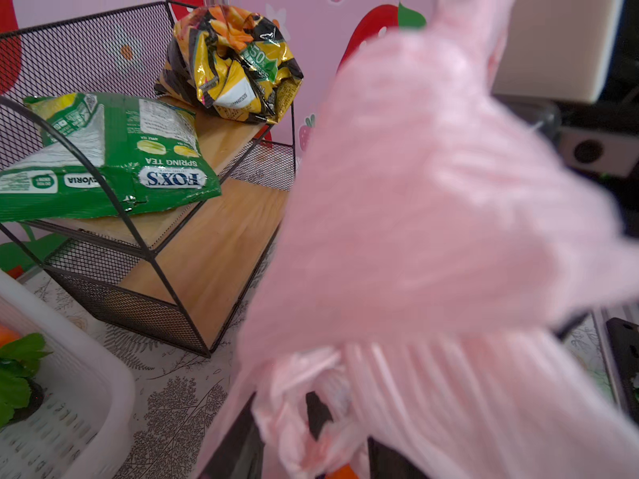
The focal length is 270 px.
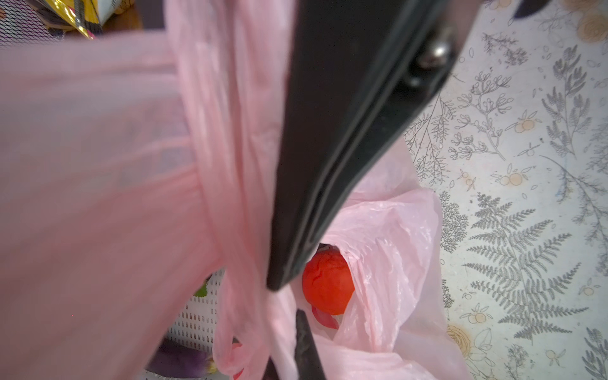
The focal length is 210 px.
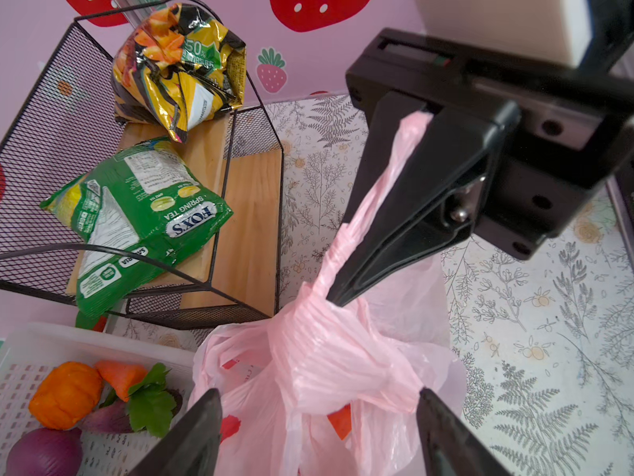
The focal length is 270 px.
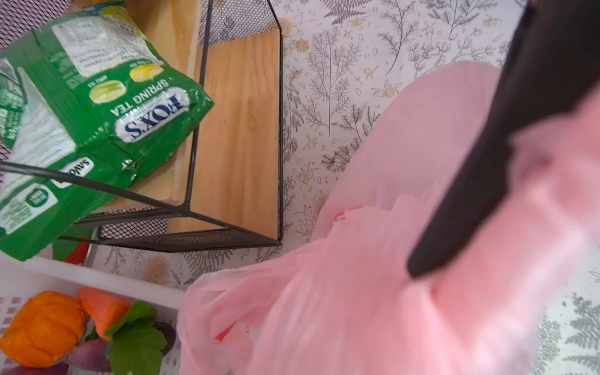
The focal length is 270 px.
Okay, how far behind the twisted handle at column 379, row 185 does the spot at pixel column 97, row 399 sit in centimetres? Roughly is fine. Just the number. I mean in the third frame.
26
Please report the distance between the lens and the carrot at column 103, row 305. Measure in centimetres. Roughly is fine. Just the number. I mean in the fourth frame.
29
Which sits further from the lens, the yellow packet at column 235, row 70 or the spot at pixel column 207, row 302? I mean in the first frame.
spot at pixel column 207, row 302
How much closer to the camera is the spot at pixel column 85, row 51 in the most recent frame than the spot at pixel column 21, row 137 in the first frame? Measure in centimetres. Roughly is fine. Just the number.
6
